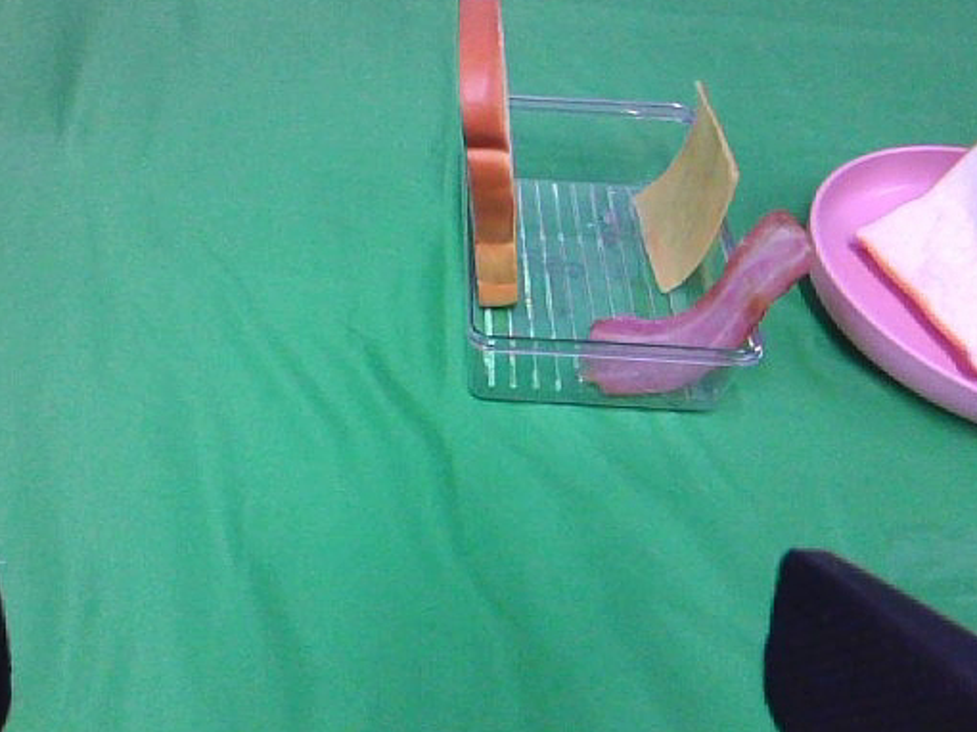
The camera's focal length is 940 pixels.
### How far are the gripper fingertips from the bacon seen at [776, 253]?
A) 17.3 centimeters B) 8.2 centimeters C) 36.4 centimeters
C

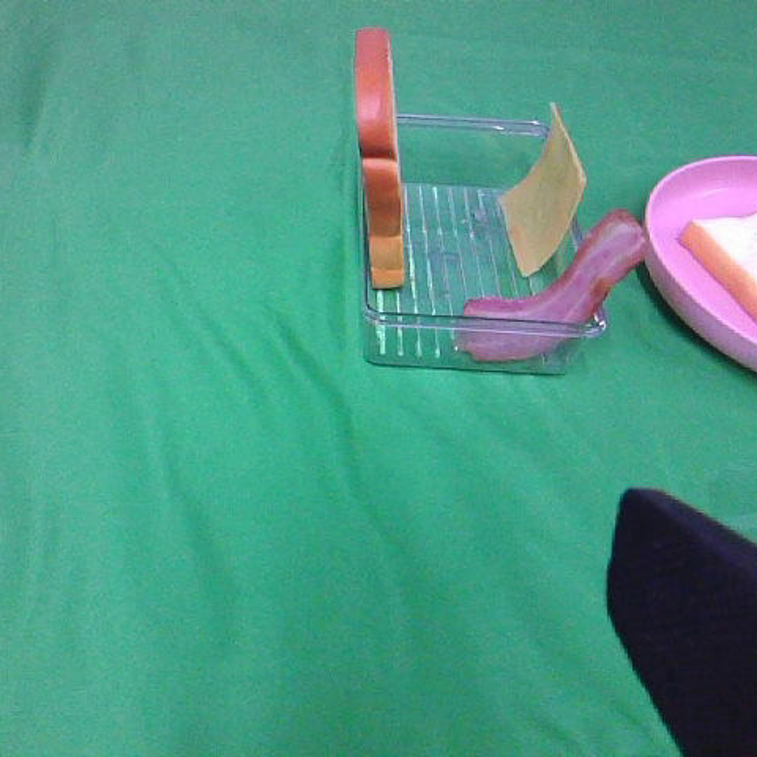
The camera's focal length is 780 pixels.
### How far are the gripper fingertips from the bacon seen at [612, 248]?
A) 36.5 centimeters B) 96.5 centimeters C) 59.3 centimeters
A

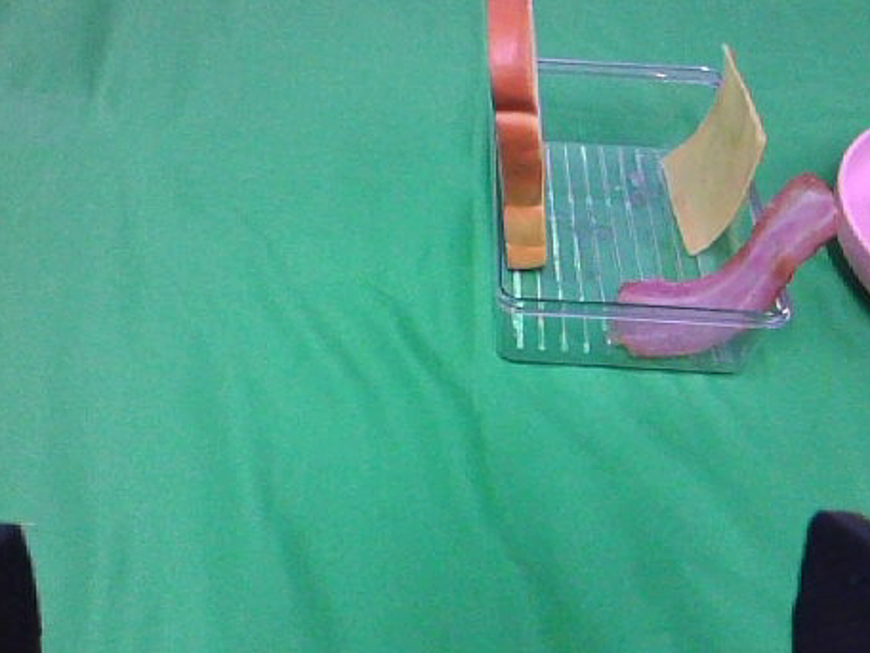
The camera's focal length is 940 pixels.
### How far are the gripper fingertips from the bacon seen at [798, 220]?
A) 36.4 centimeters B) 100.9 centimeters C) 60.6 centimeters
A

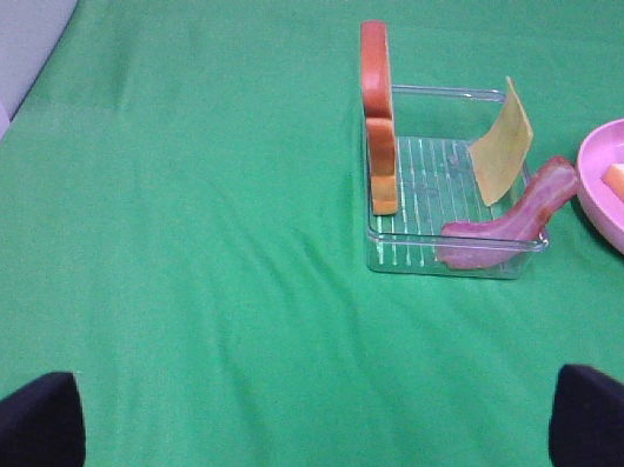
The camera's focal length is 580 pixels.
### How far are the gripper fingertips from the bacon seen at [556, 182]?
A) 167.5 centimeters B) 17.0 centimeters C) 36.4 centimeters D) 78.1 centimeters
C

